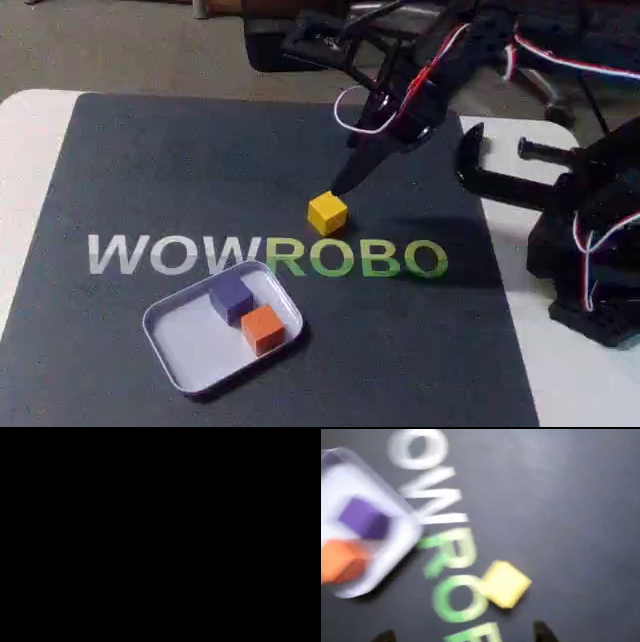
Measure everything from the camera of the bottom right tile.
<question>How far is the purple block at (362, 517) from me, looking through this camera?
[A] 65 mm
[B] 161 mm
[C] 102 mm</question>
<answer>[B] 161 mm</answer>
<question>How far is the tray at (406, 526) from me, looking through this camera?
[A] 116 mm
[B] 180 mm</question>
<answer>[B] 180 mm</answer>
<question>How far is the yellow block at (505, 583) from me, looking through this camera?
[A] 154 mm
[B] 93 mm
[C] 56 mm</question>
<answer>[A] 154 mm</answer>
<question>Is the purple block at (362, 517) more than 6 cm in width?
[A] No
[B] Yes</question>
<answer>[A] No</answer>
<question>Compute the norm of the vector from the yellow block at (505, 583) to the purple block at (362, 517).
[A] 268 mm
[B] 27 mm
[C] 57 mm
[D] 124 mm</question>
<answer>[D] 124 mm</answer>
